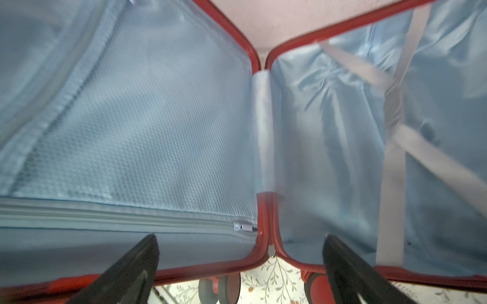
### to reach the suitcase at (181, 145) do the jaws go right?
no

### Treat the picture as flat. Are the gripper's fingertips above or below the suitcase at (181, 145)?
below

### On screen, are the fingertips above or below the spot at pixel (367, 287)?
above

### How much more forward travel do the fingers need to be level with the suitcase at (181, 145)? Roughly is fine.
10 centimetres

